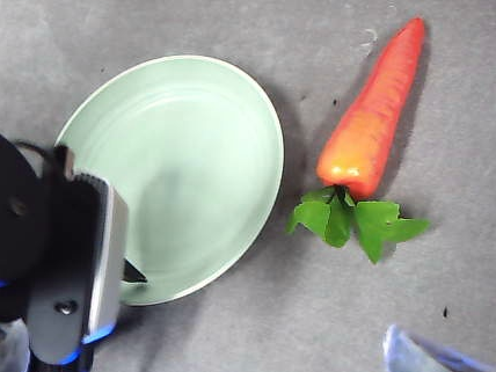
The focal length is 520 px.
**Question:** left/right + up/down from the gripper's centerline to the plate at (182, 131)
Round it. Reply in plain English.
**Answer:** Depth aside, aligning with the plate needs a move of 2 centimeters to the left and 0 centimeters up.

**Question:** Need the left-right offset of the carrot at (352, 160) wrt the fingertips. Round it. Reply in plain English.
**Answer:** Relative to the jaws, the side-to-side position of the carrot at (352, 160) is 9 centimeters to the right.

**Question:** Determine the axial distance between the fingertips and the plate. Round it. Reply in plain English.
**Answer:** Looking down the gripper's axis, the fingertips are behind the plate by 30 centimeters.

**Question:** gripper pushed 25 centimeters where it points... still short of the carrot at (352, 160)?
**Answer:** no

